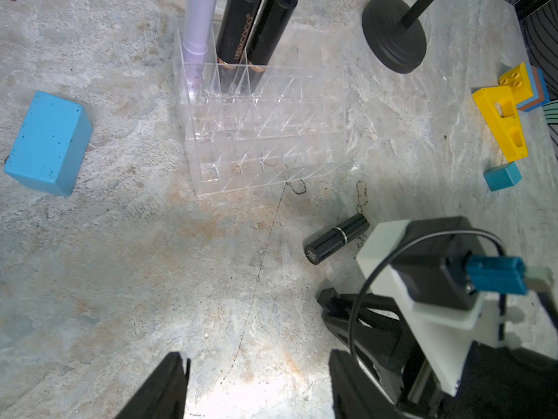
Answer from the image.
> If the wrist camera were rolled a full turn about its viewing axis before the shot, which side of the pale lavender tube would the light blue block at (44, 162) appear on, right or left? Answer in JSON.
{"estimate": "left"}
> If every pixel's x is replaced by the image width minus x, which side of the light blue block at (44, 162) does the pale lavender tube land on, left or right? Answer in JSON.
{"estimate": "left"}
> With pixel rows counted downward from the top edge, which has the smaller row number, the pale lavender tube or the light blue block at (44, 162)? Answer in JSON.
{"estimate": "the pale lavender tube"}
> If y counts upward from the bottom of the image, does min(y of the pale lavender tube, y of the light blue block at (44, 162)) equal the y of the pale lavender tube? Answer in JSON.
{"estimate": "no"}
